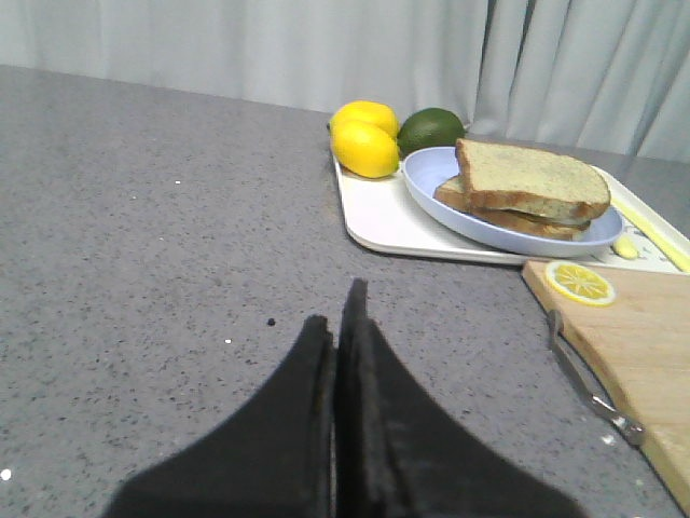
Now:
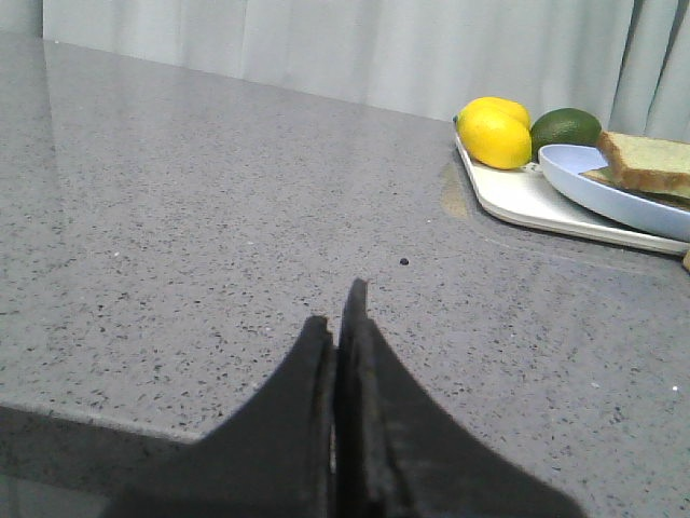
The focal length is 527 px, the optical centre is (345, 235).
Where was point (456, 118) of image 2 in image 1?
[329, 125]
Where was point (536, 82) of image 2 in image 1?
[407, 69]
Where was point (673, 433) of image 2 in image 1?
hidden
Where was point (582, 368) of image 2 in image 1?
hidden
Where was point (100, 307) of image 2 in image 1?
out of view
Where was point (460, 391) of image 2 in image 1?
hidden
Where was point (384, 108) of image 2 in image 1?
[262, 101]
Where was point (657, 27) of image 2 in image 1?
[513, 14]
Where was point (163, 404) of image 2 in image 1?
out of view
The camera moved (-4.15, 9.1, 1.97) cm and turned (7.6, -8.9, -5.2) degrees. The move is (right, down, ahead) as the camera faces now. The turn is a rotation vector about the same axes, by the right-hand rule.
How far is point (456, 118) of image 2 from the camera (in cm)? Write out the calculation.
Match in image 1: (329, 125)
Lens distortion: small
Corrected for the turn = (329, 125) rotated by (-7.6, 8.9, 5.2) degrees = (418, 199)
Shift in y = 199 - 118 = 81 px
Pixels from centre = 199 - 235 = -36 px
Depth = (focal length * move down - pixels from centre * move ahead) / shift = (527 * 9.1 - (-36) * 1.97) / 81 = (4795.7 - (-70.92)) / 81 = 4866.62 / 81 = 60.1 cm
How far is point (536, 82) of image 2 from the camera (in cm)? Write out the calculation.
Match in image 1: (407, 69)
Lens distortion: small
Corrected for the turn = (407, 69) rotated by (-7.6, 8.9, 5.2) degrees = (501, 149)
Shift in y = 149 - 82 = 67 px
Pixels from centre = 149 - 235 = -86 px
Depth = (focal length * move down - pixels from centre * move ahead) / shift = (527 * 9.1 - (-86) * 1.97) / 67 = (4795.7 - (-169.42)) / 67 = 4965.12 / 67 = 74.1 cm
